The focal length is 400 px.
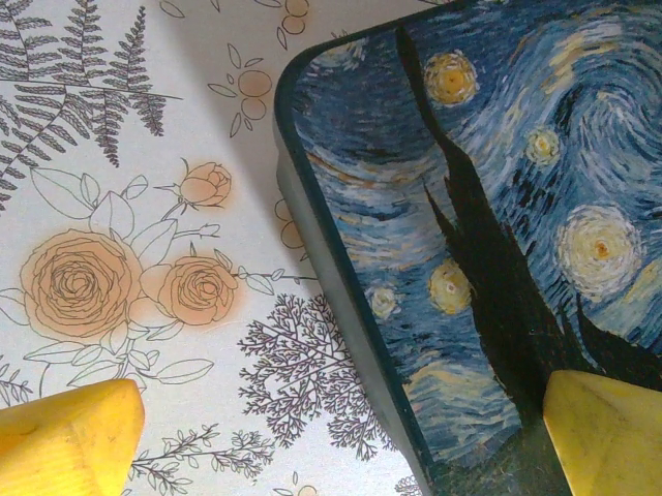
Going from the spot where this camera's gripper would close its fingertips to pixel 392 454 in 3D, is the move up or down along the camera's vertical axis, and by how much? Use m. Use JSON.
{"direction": "down", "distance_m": 0.049}

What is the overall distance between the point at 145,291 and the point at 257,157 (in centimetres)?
6.6

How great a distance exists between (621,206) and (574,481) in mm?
69

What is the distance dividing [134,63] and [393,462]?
186 mm

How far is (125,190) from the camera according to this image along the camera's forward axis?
0.488 ft

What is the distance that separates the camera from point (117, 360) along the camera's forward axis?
5.75 inches

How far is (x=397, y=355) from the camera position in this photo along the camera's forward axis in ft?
0.292

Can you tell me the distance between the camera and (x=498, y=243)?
0.096 metres

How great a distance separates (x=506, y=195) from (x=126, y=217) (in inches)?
5.09

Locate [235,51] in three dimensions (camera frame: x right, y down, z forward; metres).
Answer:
(-0.039, -0.078, 0.157)

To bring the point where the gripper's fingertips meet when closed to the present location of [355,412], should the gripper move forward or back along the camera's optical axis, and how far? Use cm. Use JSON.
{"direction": "forward", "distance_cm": 6.7}

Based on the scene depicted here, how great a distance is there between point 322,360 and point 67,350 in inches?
3.65

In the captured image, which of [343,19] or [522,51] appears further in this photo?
[343,19]

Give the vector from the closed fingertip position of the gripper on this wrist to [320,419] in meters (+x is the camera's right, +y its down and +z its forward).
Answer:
(-0.007, 0.033, 0.065)

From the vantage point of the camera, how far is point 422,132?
0.318 ft

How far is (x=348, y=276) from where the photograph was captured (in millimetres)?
90

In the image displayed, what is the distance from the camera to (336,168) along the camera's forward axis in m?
0.094

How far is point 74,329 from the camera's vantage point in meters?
0.144

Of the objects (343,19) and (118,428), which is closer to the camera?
(118,428)

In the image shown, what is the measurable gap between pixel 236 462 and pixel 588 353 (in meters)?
0.126

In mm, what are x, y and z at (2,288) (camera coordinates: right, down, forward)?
(-117, 14, 140)

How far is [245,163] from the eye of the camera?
15.7 cm

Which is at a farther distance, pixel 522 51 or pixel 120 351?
pixel 120 351

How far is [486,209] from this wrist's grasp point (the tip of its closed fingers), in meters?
0.056

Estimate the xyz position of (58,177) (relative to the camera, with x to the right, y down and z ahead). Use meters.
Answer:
(-0.100, -0.026, 0.145)
